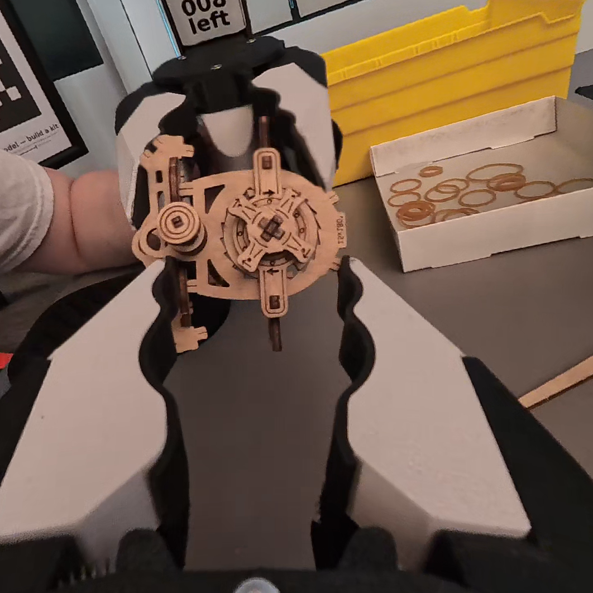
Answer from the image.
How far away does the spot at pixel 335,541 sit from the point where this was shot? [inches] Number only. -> 7.3
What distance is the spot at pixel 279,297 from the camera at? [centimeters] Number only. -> 14.3
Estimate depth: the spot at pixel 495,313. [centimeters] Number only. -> 26.8
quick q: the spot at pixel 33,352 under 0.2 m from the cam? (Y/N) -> N
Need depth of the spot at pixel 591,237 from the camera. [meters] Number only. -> 0.302
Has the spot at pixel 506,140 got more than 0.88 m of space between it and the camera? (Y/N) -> N
